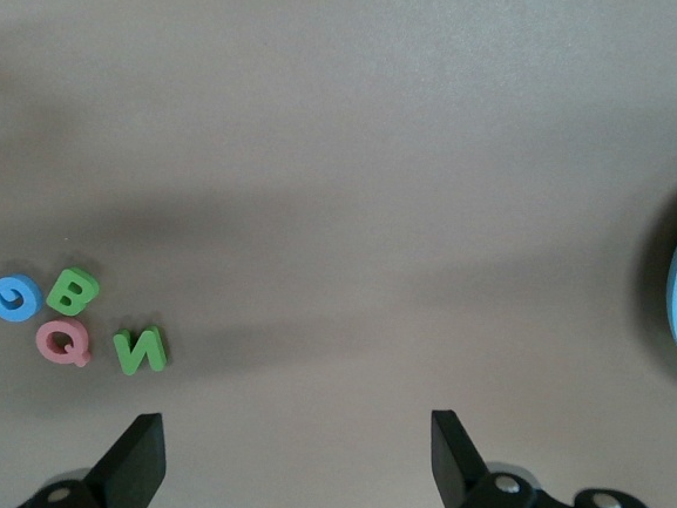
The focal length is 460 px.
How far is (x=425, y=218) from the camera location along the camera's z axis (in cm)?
29.8

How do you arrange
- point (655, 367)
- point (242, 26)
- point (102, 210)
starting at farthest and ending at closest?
point (655, 367), point (102, 210), point (242, 26)

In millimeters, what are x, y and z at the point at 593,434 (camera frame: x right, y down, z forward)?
(194, 138, 347)

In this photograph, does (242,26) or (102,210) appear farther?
(102,210)

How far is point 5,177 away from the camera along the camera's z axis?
28.2 cm

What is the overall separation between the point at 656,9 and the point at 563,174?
0.104 metres

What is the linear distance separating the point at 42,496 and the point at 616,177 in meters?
0.331

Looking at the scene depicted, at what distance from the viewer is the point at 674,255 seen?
0.309m

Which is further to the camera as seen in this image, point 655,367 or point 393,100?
point 655,367

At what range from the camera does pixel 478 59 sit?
27.3cm

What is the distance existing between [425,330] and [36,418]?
0.294 m

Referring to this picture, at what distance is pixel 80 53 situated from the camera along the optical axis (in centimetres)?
26.4

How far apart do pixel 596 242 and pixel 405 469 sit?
0.218 m

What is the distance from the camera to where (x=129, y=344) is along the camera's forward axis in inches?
12.22

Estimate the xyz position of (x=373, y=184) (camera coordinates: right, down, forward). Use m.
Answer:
(0.022, -0.044, 0.291)

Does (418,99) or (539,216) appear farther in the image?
(539,216)

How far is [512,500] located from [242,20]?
0.268 m

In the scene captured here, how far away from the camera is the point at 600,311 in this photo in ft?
1.048

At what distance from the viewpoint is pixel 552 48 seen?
0.272 metres

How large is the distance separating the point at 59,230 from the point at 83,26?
127 mm

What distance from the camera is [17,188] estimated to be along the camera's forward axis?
0.284 m

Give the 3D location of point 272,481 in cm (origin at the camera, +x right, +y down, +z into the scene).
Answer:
(-5.1, 17.8, 35.1)

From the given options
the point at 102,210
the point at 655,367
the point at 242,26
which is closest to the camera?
the point at 242,26
